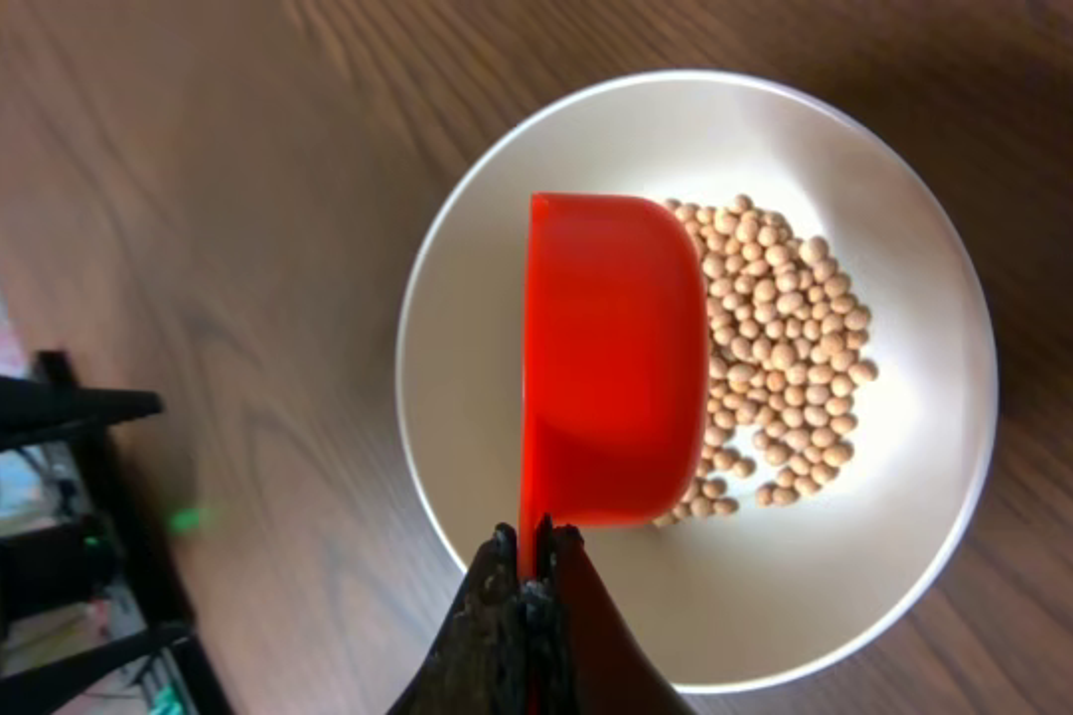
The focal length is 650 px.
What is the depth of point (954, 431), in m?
0.141
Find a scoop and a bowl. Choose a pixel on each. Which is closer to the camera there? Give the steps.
Scoop: at (616, 294), depth ≈ 9.8 cm
Bowl: at (758, 592), depth ≈ 19.2 cm
Depths: 9.8 < 19.2
Closer: scoop
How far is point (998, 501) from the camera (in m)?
0.215
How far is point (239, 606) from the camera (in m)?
0.447
